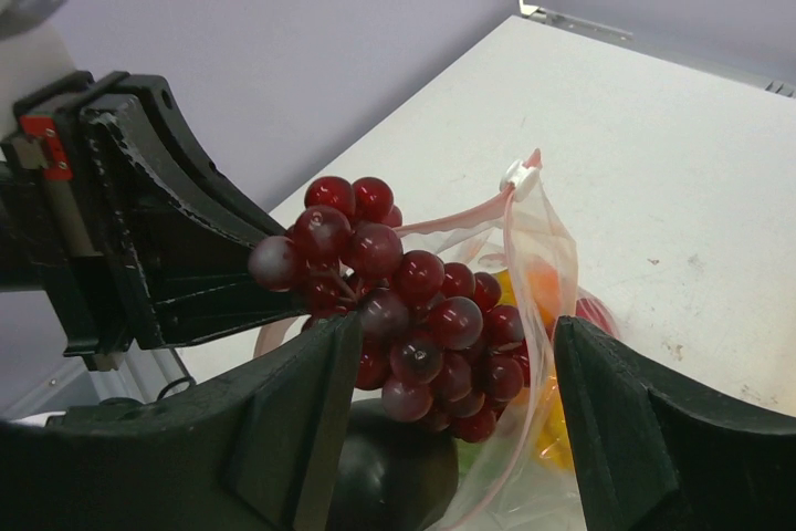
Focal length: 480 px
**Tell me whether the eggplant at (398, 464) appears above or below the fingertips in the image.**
The eggplant at (398, 464) appears below the fingertips in the image.

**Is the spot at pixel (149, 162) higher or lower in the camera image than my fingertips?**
The spot at pixel (149, 162) is higher in the camera image.

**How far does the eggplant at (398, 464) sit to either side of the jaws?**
2.5 cm left, roughly.

